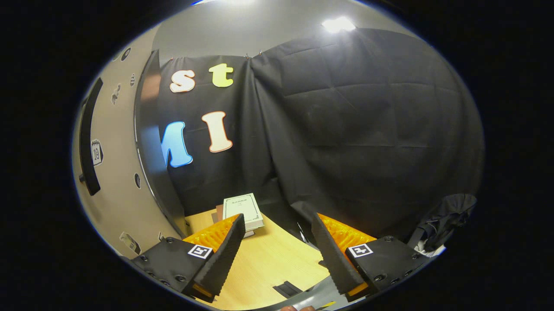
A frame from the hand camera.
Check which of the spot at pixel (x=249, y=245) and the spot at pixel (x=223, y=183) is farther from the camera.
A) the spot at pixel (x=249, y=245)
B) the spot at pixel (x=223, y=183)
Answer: B
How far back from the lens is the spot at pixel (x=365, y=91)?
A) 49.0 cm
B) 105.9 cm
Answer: A
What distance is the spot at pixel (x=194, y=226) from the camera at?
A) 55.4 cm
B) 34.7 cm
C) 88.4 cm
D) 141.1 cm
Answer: A
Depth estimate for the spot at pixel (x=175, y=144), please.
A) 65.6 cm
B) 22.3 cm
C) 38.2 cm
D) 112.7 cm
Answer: A
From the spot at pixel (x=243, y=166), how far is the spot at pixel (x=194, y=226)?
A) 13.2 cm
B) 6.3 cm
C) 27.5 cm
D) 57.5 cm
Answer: D
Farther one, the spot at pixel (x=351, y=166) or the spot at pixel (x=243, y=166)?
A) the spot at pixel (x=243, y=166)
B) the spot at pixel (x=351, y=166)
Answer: A
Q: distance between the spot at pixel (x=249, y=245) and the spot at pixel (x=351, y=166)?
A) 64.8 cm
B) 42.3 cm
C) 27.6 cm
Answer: A
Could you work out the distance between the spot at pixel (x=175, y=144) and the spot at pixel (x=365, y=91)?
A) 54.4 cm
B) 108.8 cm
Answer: B
